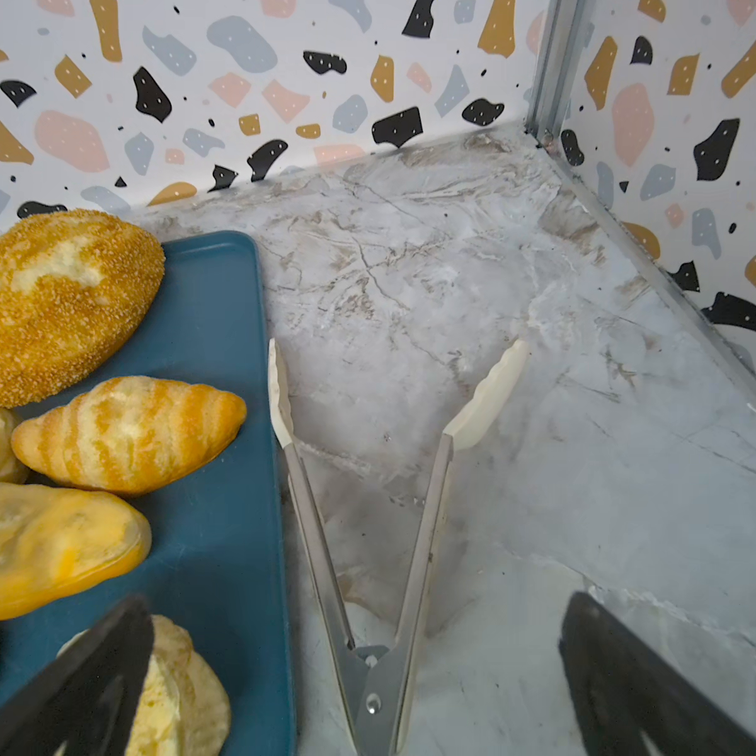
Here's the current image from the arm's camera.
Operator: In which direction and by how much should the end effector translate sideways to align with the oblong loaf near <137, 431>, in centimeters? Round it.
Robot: Left by 12 centimeters
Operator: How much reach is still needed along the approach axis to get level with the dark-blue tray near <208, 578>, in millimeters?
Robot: 101 millimeters
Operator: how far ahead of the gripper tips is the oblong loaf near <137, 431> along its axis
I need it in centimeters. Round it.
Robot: 14 centimeters
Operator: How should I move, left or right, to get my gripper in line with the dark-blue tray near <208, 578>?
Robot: Left
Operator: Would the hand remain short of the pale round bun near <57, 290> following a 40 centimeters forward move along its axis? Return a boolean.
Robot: False
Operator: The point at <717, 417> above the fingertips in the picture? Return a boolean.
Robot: True
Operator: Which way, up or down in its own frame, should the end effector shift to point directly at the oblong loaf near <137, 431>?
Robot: Down
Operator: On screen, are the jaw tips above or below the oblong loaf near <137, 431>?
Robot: Below
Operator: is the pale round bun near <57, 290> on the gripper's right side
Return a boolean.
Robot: False
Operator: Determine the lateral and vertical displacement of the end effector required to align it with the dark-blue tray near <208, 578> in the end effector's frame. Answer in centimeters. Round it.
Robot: Left by 8 centimeters, then down by 11 centimeters
